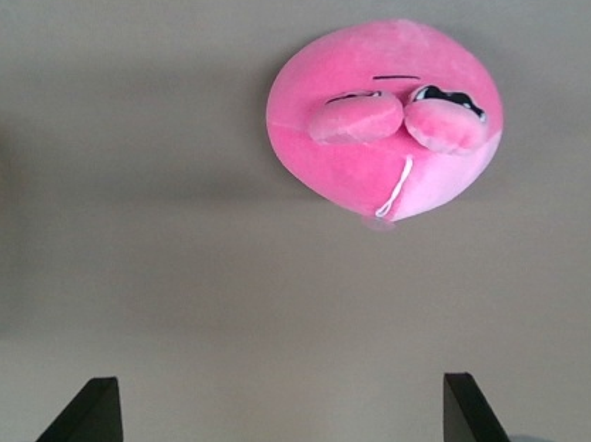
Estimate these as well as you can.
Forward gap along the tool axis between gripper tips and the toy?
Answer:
Around 0.179 meters forward.
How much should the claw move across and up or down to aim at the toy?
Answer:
Go 0.052 meters to the right and 0.079 meters up.
